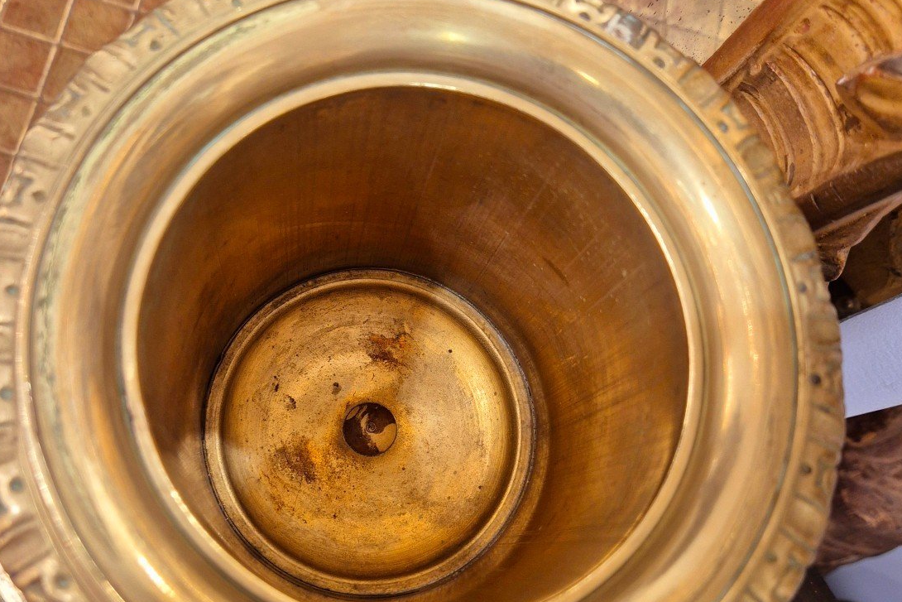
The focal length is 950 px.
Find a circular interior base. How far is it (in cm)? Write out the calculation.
Position in the image: (369, 431)
Edge pixels: (208, 405), (530, 458)
Size in the image = sqrt((530 - 208)^2 + (458 - 405)^2) = 326 px
True size: about 13.2 cm
Distance from the camera = focal length * true size / size in the image = 950 * 13.2 / 326 = 38.5 cm
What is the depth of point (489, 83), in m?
0.28
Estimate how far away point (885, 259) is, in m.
0.43
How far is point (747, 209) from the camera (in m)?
0.28
